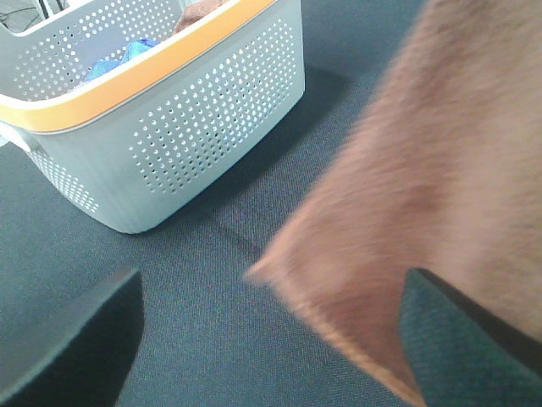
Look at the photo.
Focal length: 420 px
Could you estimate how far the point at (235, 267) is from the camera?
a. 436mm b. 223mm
a

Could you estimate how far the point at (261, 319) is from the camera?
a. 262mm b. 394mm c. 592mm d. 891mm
b

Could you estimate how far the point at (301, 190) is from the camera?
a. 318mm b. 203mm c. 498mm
c

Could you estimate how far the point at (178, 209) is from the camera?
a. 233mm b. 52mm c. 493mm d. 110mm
c

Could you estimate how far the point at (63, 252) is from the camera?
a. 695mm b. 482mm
b

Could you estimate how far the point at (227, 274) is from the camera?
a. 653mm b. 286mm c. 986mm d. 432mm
d

